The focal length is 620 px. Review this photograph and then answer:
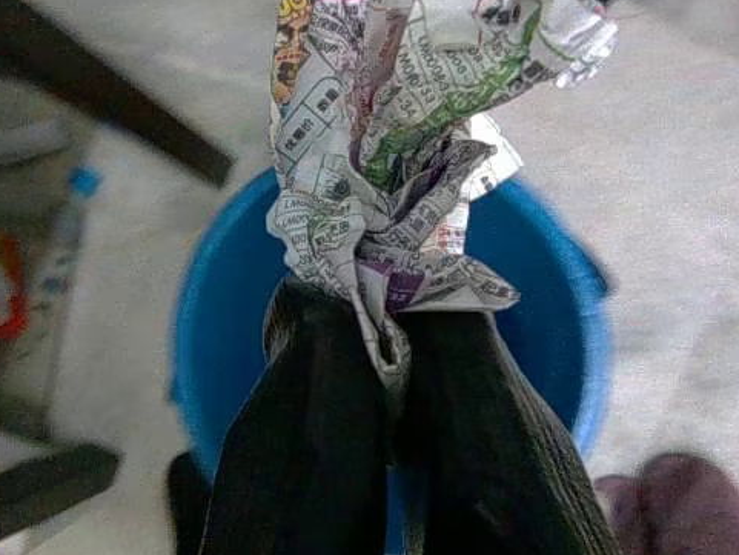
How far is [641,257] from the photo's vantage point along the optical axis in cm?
61.0

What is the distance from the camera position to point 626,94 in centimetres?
61.4

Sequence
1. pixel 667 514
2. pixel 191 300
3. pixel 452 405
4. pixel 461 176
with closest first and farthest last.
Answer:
1. pixel 452 405
2. pixel 461 176
3. pixel 191 300
4. pixel 667 514

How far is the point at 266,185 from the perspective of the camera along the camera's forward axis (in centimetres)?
39.3

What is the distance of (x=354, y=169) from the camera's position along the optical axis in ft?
0.284

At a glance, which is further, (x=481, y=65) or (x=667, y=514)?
(x=667, y=514)

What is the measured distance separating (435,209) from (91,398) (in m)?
0.685

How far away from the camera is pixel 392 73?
0.086m

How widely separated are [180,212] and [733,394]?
564 mm

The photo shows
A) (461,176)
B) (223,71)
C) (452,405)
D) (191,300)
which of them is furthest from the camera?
(223,71)

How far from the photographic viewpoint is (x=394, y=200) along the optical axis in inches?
3.35

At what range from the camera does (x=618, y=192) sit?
0.614 metres

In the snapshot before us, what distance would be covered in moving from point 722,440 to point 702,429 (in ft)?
0.059

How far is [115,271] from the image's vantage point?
26.62 inches

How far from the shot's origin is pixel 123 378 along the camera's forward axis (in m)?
0.668

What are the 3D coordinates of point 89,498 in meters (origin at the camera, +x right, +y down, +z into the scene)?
(-0.302, 0.238, 0.665)

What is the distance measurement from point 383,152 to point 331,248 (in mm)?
18

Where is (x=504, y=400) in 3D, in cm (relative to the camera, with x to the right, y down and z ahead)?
(1.3, 1.2, 6.5)

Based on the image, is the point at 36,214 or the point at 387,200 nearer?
the point at 387,200

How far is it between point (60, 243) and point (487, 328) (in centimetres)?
70.5

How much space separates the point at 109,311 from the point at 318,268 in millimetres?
663

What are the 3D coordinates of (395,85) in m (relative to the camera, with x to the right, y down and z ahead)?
(0.003, -0.026, 0.085)

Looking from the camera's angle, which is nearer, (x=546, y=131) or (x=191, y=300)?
(x=191, y=300)
